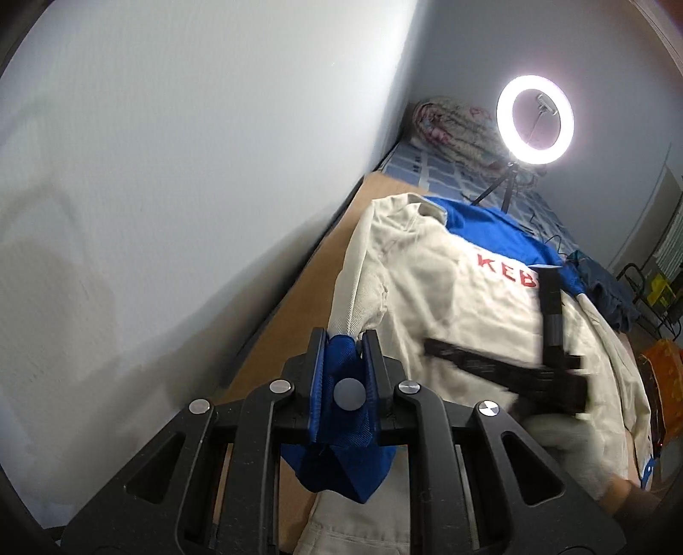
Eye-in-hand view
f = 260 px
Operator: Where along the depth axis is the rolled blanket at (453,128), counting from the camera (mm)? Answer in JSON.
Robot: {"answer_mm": 987}
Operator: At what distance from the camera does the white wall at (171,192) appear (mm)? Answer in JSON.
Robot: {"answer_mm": 106}
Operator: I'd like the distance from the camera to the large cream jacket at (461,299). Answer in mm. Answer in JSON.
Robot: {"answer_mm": 351}
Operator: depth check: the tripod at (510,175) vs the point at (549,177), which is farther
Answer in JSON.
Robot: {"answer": "point at (549,177)"}
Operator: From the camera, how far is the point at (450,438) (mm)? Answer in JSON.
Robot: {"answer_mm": 50}
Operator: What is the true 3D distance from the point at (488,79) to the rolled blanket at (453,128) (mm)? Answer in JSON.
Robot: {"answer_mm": 624}
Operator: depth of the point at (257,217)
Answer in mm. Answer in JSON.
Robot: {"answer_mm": 205}
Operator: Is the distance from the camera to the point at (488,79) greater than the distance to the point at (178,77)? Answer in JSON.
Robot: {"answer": true}
